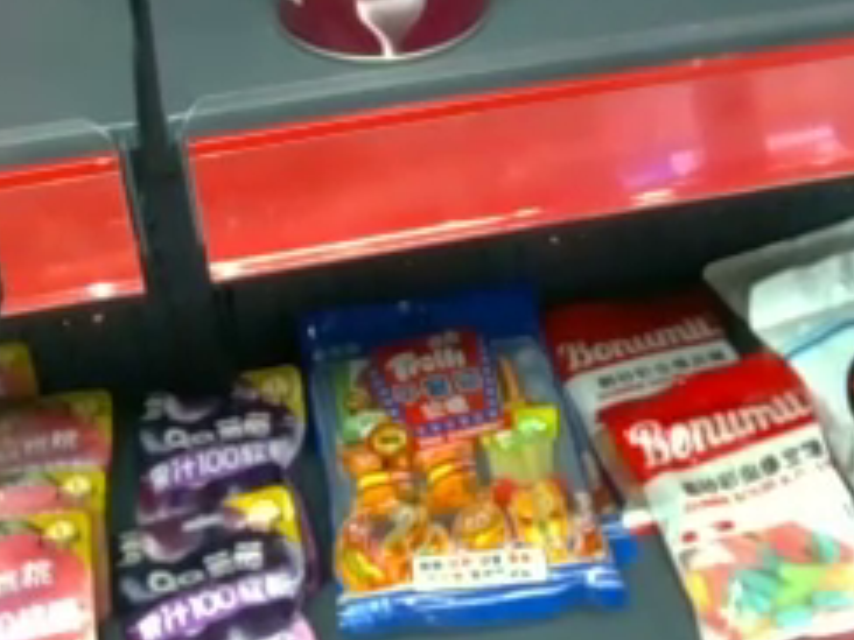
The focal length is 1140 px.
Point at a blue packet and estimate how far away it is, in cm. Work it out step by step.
Pixel: (470, 526)
Opposite edges: (330, 476), (580, 444)
Apparent size = √((580 − 330)² + (476 − 444)²) = 252 px
Real size ≈ 15.4 cm
Distance = focal length × real size / apparent size = 1140 × 15.4 / 252 = 69.7 cm
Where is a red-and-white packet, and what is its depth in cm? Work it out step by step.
Pixel: (719, 442)
Opposite edges: (694, 377), (811, 635)
Apparent size = √((811 − 694)² + (635 − 377)²) = 283 px
Real size ≈ 16.4 cm
Distance = focal length × real size / apparent size = 1140 × 16.4 / 283 = 66.1 cm
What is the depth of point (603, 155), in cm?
32.5
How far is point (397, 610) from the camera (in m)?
0.631
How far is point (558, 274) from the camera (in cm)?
80.2
